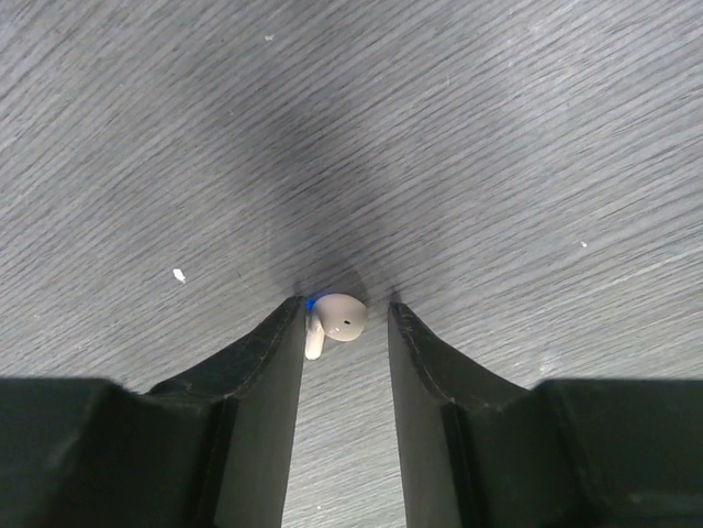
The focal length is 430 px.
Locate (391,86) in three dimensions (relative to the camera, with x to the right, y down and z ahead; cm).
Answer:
(1.0, -4.8, 11.7)

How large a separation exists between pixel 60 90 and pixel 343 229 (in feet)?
0.296

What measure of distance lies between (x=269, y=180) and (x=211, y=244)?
0.031m

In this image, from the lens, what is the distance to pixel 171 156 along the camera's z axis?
0.422 ft

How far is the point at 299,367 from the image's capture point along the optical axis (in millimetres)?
139

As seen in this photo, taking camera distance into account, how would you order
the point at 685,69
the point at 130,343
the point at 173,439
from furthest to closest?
the point at 130,343 > the point at 685,69 > the point at 173,439

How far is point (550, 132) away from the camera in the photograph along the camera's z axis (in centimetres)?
12.0

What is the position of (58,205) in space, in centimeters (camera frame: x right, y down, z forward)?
(-9.5, -1.9, 13.8)

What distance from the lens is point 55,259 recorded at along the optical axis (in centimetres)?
14.7

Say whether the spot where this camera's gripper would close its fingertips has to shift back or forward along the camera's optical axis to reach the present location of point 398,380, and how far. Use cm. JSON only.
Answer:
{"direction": "back", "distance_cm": 2.9}

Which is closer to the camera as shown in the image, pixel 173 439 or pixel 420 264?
pixel 173 439

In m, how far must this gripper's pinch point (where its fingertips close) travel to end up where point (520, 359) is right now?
0.067

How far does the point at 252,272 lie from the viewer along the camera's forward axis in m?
0.146

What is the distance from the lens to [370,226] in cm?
13.6

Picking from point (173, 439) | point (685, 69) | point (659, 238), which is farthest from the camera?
point (659, 238)

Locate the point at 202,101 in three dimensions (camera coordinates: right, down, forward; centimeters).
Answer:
(-4.3, -4.6, 12.1)

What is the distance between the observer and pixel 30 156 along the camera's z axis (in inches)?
5.14

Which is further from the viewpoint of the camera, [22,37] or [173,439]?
[22,37]

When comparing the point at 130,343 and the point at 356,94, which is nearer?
the point at 356,94

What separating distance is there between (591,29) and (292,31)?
76 millimetres

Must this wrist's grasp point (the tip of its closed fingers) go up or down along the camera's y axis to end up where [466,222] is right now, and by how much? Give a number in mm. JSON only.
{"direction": "up", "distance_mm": 31}

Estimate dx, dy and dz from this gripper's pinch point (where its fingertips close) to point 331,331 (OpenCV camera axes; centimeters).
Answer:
(-0.5, 0.6, 0.4)

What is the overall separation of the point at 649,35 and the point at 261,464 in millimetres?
137

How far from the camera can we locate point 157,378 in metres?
0.172

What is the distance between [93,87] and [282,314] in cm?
8.4

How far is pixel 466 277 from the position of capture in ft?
0.470

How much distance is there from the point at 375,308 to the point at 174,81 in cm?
9.3
